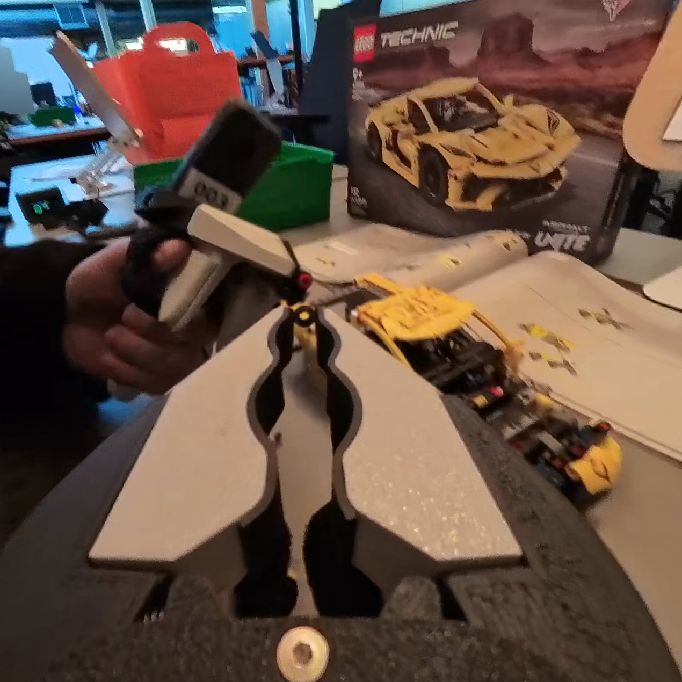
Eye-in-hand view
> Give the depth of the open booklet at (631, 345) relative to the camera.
approx. 37.4 centimetres
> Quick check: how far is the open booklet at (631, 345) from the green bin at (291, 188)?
approx. 49.5 centimetres
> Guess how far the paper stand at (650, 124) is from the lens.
approx. 40.7 centimetres
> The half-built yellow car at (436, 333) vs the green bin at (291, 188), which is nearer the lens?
the half-built yellow car
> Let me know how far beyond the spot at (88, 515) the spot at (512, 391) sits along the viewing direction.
approx. 22.3 centimetres
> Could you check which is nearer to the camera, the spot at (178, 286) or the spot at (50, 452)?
the spot at (178, 286)
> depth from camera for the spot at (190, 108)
approx. 106.3 centimetres
